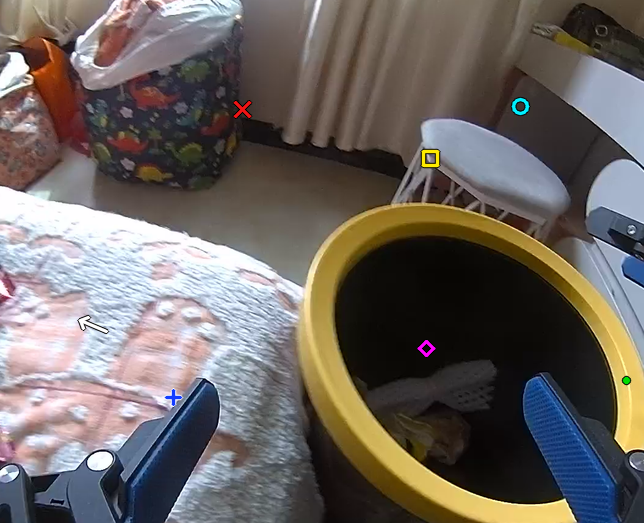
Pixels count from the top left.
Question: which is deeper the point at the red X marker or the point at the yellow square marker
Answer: the point at the red X marker

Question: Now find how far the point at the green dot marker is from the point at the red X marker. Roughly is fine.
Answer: 1.35 m

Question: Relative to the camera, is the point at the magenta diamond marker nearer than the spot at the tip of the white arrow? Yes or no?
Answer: no

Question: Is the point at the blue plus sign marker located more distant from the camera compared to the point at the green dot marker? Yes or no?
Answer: no

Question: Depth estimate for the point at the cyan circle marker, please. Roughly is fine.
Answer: 1.06 m

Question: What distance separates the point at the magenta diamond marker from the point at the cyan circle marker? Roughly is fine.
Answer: 1.08 m

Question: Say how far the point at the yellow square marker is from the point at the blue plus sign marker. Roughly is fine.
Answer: 0.62 m

